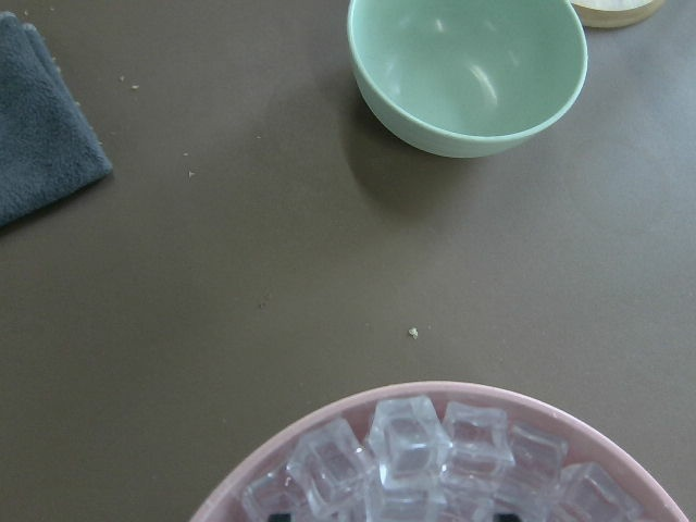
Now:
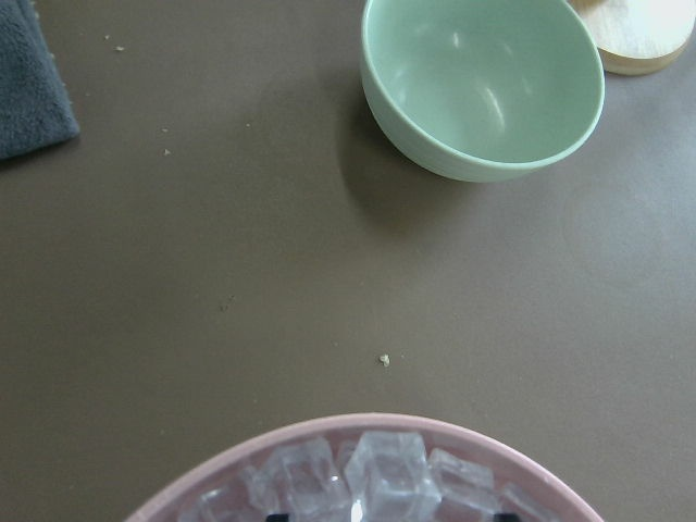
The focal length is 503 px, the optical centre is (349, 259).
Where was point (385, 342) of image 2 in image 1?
[412, 316]
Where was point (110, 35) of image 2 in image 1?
[124, 76]
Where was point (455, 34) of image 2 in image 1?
[438, 20]
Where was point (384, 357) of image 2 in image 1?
[412, 330]
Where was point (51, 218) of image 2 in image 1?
[100, 248]
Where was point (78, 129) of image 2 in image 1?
[111, 166]
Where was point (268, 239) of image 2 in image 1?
[292, 239]
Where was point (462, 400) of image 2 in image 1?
[491, 360]
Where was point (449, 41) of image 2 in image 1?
[434, 28]
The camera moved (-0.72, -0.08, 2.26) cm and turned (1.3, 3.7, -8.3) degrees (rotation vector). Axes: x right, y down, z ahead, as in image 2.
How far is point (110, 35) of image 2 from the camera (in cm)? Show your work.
Same point in image 1: (124, 76)
Lens distortion: small
Without the rotation = (124, 76) rotated by (-1.3, -3.7, 8.3) degrees = (115, 50)
Disparity in y = 50 - 35 = 15 px
Pixels from centre = 50 - 259 = -209 px
Depth = (focal length * move down - pixels from centre * move ahead) / disparity = (503 * (-0.08) - (-209) * 2.26) / 15 = (-40.24 - (-472.34)) / 15 = 432.1 / 15 = 28.8 cm
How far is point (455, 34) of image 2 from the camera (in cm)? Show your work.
Same point in image 1: (438, 20)
Lens distortion: small
Without the rotation = (438, 20) rotated by (-1.3, -3.7, 8.3) degrees = (436, 49)
Disparity in x = 436 - 455 = -19 px
Pixels from centre = 436 - 349 = 87 px
Depth = (focal length * move right - pixels from centre * move ahead) / disparity = (503 * (-0.72) - 87 * 2.26) / (-19) = (-362.16 - 196.62) / (-19) = -558.78 / (-19) = 29.4 cm
